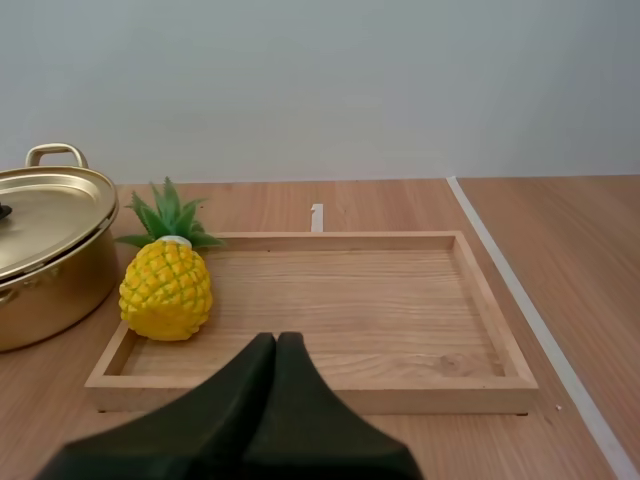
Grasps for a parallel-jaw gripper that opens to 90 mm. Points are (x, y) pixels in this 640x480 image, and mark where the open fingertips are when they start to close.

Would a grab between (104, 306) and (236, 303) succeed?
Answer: Yes

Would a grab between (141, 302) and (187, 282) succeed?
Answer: No

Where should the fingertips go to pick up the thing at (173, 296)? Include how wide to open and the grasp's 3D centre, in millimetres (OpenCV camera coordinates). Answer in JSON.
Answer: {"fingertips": [[104, 320], [226, 278]], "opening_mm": 81, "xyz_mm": [-104, 37, 262]}

